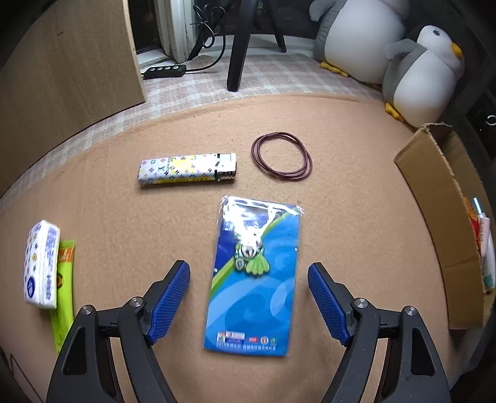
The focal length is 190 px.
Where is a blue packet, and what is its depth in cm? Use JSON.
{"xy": [248, 316], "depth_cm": 11.0}
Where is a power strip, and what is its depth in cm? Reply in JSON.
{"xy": [163, 71], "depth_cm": 20.8}
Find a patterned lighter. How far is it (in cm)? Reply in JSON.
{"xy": [188, 169], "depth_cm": 14.2}
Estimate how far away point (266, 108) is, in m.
0.189
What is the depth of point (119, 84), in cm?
15.3
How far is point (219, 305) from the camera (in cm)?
11.2
